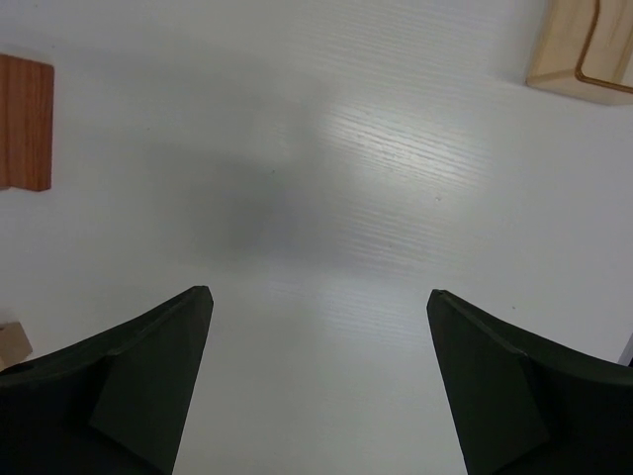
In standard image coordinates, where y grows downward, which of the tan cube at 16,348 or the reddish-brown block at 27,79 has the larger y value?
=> the tan cube
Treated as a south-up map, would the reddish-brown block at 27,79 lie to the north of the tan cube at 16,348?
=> no
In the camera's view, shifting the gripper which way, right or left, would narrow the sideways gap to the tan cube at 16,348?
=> left
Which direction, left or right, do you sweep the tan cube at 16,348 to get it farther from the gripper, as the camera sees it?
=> left
